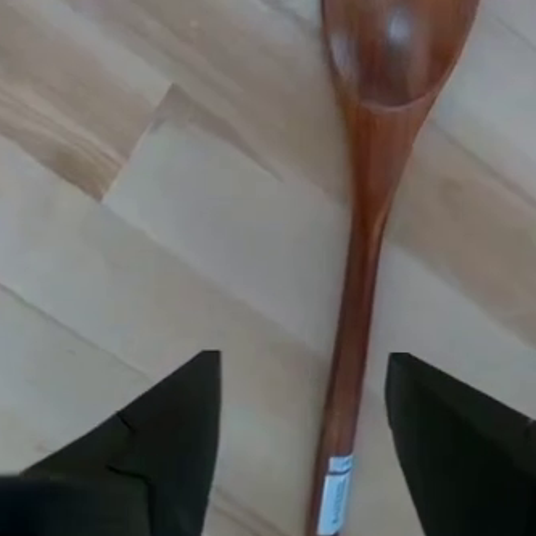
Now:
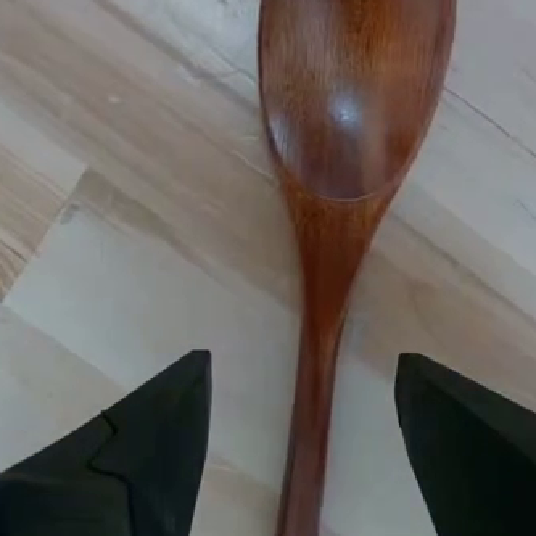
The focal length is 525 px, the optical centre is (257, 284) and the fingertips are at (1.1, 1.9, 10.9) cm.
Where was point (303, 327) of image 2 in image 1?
[353, 220]
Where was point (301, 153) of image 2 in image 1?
[356, 68]
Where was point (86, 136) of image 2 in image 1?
[171, 56]
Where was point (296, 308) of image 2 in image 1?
[348, 204]
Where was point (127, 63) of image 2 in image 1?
out of view
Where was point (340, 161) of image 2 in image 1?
[389, 74]
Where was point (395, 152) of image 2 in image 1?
[436, 64]
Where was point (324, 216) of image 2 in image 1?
[374, 123]
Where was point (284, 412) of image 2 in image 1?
[334, 290]
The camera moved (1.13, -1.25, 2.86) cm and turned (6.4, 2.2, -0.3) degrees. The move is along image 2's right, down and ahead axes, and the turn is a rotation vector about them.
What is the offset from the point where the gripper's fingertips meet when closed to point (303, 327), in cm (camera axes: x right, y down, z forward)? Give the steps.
Match in image 1: (353, 220)
Lens distortion: small
Without the rotation = (353, 220) rotated by (-6.4, -2.2, 0.3) degrees = (332, 280)
Parallax in y = 280 - 327 = -47 px
Pixels from centre = 280 - 284 = -4 px
Depth = (focal length × move down - pixels from centre × move ahead) / parallax = (525 × (-1.25) - (-4) × 2.86) / (-47) = (-656.25 - (-11.44)) / (-47) = -644.81 / (-47) = 13.7 cm
Right of the camera = (x - centre x) × depth / focal length = (303 - 257) × 13.7 / 525 = 1.2 cm
Down from the camera = (y - centre y) × depth / focal length = (327 - 284) × 13.7 / 525 = 1.1 cm
From the fingertips = (right, down, depth) - fingertips = (1.2, 1.1, 13.7) - (1.1, 1.9, 10.9) = (0.1, -0.8, 2.8) cm
Between the fingers? no
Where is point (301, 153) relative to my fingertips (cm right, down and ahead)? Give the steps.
Match in image 1: (356, 68)
Lens distortion: small
Without the rotation = (356, 68) rotated by (-6.4, -2.2, 0.3) degrees = (333, 135)
Parallax in x = 333 - 301 = 32 px
Pixels from centre = 333 - 257 = 76 px
Depth = (focal length × move right - pixels from centre × move ahead) / parallax = (525 × 1.13 - 76 × 2.86) / 32 = (593.25 - 217.36) / 32 = 375.89 / 32 = 11.7 cm
Right of the camera = (x - centre x) × depth / focal length = (301 - 257) × 11.7 / 525 = 1.0 cm
Down from the camera = (y - centre y) × depth / focal length = (153 - 284) × 11.7 / 525 = -2.9 cm
From the fingertips = (right, down, depth) - fingertips = (1.0, -2.9, 11.7) - (1.1, 1.9, 10.9) = (-0.1, -4.8, 0.8) cm
Between the fingers? no
